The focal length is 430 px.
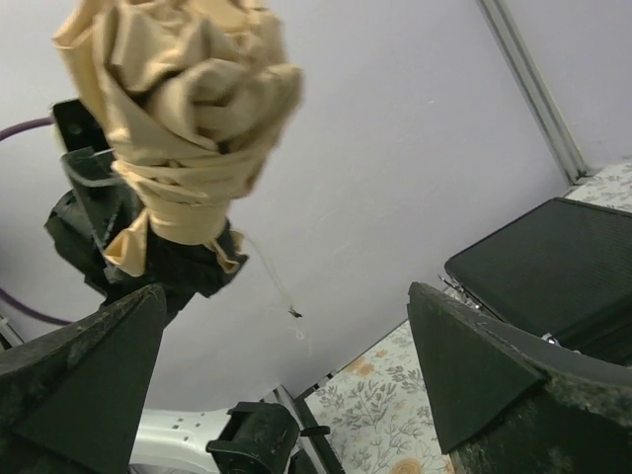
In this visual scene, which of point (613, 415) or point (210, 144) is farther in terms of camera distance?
point (210, 144)

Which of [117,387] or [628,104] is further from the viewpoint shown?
[628,104]

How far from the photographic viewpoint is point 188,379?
0.731 m

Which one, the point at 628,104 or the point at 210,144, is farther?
the point at 628,104

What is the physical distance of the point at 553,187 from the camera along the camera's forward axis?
0.898m

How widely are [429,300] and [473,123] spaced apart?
79.2 centimetres

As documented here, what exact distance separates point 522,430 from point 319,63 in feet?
2.471

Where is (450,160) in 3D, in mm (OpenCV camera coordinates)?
(255, -146, 832)

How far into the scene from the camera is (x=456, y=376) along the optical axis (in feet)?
0.359

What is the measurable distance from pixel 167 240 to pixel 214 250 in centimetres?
2.6

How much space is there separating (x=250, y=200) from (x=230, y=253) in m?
0.507

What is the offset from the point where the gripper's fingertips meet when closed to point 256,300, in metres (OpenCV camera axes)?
(-0.096, 0.093, 0.604)

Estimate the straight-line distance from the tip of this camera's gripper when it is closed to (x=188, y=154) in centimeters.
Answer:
6.3

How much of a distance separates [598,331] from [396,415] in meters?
0.251

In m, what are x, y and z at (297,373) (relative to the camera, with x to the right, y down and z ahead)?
(-0.035, 0.252, 0.783)

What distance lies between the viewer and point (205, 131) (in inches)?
5.77

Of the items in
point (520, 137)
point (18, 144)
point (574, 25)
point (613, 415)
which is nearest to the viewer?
point (613, 415)

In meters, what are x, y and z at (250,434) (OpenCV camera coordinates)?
(-0.067, 0.199, 0.422)

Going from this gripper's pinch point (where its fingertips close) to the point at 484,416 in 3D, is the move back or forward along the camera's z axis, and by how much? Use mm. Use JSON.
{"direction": "back", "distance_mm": 55}

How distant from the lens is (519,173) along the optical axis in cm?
87.4

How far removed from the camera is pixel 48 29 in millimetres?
636

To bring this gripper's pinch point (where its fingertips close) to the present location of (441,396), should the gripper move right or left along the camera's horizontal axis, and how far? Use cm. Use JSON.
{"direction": "right", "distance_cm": 4.6}

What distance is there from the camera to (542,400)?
0.240 ft

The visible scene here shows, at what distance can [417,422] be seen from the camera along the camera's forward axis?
1.694 feet

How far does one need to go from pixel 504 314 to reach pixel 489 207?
414 millimetres

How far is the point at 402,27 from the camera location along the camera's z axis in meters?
0.786

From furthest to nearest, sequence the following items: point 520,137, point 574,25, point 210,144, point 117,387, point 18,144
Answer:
1. point 520,137
2. point 574,25
3. point 18,144
4. point 210,144
5. point 117,387
